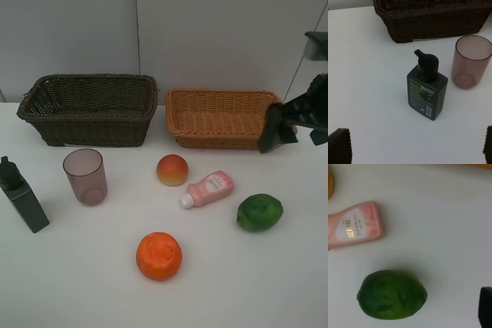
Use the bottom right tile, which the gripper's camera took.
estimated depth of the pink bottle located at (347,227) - 28 cm
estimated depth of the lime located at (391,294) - 24 cm
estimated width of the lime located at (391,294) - 6 cm
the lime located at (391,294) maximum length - 9 cm
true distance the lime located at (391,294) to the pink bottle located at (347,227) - 11 cm
